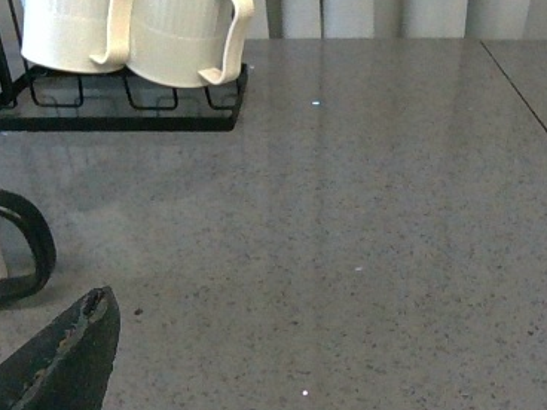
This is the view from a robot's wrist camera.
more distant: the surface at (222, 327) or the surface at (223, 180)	The surface at (223, 180).
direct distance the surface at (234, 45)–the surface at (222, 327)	22 cm.
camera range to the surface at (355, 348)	30 cm.
